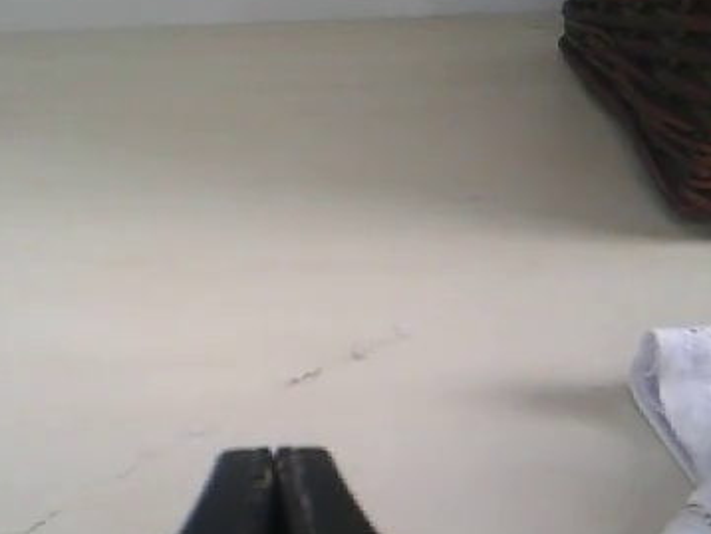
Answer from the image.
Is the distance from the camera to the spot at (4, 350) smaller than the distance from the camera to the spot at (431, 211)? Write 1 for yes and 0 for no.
1
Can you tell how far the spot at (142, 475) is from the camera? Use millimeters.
approx. 325 mm
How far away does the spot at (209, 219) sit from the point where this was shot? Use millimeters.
approx. 463 mm
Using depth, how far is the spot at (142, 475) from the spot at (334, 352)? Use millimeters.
approx. 92 mm
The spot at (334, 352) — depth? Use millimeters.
approx. 380 mm
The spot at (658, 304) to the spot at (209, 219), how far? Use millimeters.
approx. 202 mm
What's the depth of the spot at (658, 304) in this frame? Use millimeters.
approx. 411 mm
